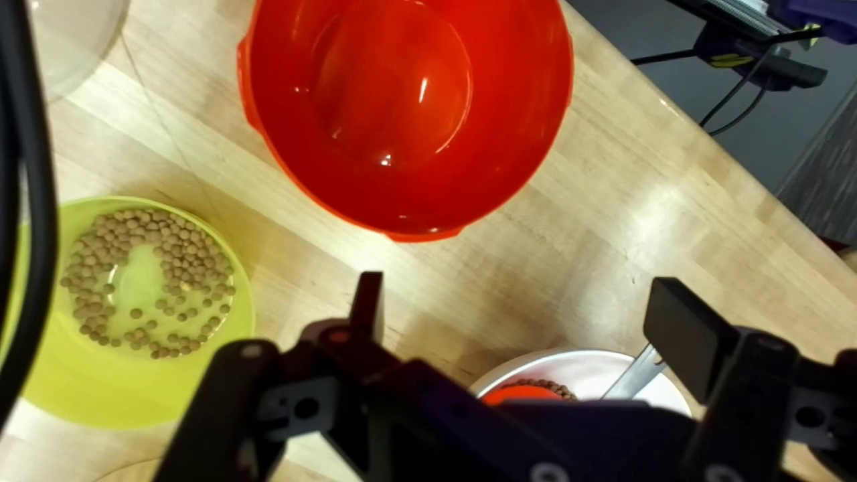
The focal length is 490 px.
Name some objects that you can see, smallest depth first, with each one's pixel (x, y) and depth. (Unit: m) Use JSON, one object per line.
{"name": "yellow-green bowl", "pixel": [74, 378], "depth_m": 0.255}
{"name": "metal spoon", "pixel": [648, 364], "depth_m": 0.271}
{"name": "red plastic bowl", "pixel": [405, 120], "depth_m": 0.283}
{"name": "white bowl", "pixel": [588, 374], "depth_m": 0.312}

